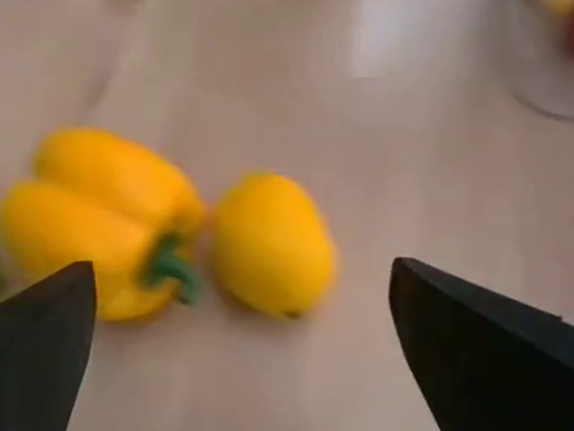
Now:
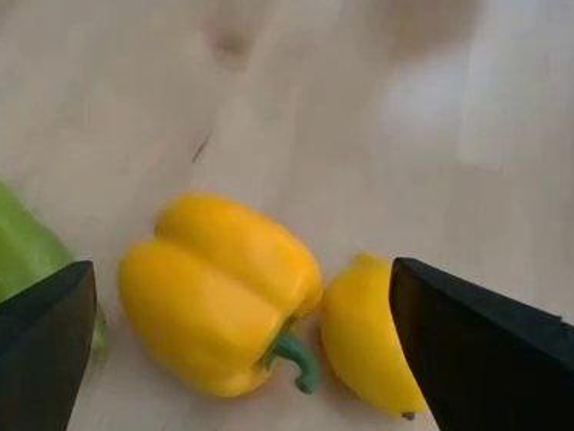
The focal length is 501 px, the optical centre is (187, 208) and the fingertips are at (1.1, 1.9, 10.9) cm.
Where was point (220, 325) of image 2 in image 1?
[93, 250]
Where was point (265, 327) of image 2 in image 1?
[135, 247]
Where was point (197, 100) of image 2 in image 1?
[94, 48]
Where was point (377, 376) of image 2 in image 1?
[255, 280]
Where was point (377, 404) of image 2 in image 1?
[262, 307]
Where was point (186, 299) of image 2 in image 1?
[59, 230]
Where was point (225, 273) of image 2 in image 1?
[95, 201]
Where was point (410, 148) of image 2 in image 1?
[303, 71]
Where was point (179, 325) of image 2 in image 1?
[54, 254]
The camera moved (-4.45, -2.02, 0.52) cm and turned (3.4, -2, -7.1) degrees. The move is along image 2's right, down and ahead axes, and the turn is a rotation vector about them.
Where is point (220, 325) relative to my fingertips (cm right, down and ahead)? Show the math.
In image 1: (93, 250)
Lens distortion: small
With the camera's turn undone = (93, 250) rotated by (-3.4, 2, 7.1) degrees = (104, 269)
Disparity in x = 104 − 220 = -116 px
Pixels from centre = 104 − 187 = -83 px
Depth = (focal length × move right − pixels from centre × move ahead) / disparity = (501 × (-4.45) − (-83) × 0.52) / (-116) = (-2229.45 − (-43.16)) / (-116) = -2186.29 / (-116) = 18.8 cm
Right of the camera = (x − centre x) × depth / focal length = (220 − 187) × 18.8 / 501 = 1.2 cm
Down from the camera = (y − centre y) × depth / focal length = (325 − 208) × 18.8 / 501 = 4.4 cm
From the fingertips = (right, down, depth) − fingertips = (1.2, 4.4, 18.8) − (1.1, 1.9, 10.9) = (0.1, 2.5, 7.9) cm
If I closed now, would that point be between the fingertips? no
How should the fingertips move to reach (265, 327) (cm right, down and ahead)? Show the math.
In image 1: (135, 247)
Lens distortion: small
With the camera's turn undone = (135, 247) rotated by (-3.4, 2, 7.1) degrees = (146, 271)
Disparity in x = 146 − 265 = -119 px
Pixels from centre = 146 − 187 = -41 px
Depth = (focal length × move right − pixels from centre × move ahead) / disparity = (501 × (-4.45) − (-41) × 0.52) / (-119) = (-2229.45 − (-21.32)) / (-119) = -2208.13 / (-119) = 18.6 cm
Right of the camera = (x − centre x) × depth / focal length = (265 − 187) × 18.6 / 501 = 2.9 cm
Down from the camera = (y − centre y) × depth / focal length = (327 − 208) × 18.6 / 501 = 4.4 cm
From the fingertips = (right, down, depth) − fingertips = (2.9, 4.4, 18.6) − (1.1, 1.9, 10.9) = (1.8, 2.5, 7.7) cm
If I closed now, would that point be between the fingertips? no
